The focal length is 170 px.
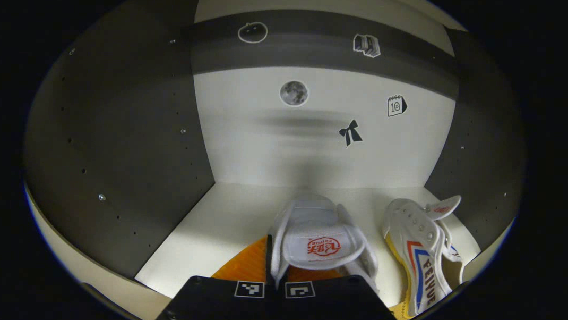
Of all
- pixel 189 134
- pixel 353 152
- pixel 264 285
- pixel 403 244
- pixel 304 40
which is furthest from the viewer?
pixel 353 152

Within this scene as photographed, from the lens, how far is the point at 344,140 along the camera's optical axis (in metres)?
0.257

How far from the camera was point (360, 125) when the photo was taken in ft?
0.785

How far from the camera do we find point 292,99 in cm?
22.6

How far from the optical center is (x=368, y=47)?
162mm

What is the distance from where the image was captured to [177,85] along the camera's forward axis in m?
0.177

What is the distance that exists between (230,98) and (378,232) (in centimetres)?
30.8

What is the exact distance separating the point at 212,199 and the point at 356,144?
0.269 m

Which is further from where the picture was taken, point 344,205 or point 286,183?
point 286,183

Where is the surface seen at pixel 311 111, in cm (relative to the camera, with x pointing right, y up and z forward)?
(4.0, 7.9, 23.5)

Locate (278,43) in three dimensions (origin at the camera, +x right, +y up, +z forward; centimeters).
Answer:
(-0.6, 17.5, 17.5)

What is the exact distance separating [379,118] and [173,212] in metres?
0.341

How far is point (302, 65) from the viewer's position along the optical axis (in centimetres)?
19.4

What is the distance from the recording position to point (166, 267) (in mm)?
119

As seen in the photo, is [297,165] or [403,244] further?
[297,165]

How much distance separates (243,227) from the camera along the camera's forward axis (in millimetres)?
211

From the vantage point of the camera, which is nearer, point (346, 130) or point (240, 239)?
point (240, 239)

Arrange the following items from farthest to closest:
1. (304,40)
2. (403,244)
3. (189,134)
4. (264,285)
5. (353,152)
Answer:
(353,152) > (189,134) > (304,40) > (403,244) > (264,285)

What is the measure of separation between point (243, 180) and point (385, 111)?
0.292 m

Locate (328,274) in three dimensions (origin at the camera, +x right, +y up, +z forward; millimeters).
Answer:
(27, -77, 77)

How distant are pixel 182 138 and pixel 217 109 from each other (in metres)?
0.075

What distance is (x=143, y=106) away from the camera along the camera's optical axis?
124mm

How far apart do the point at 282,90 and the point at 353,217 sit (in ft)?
0.772
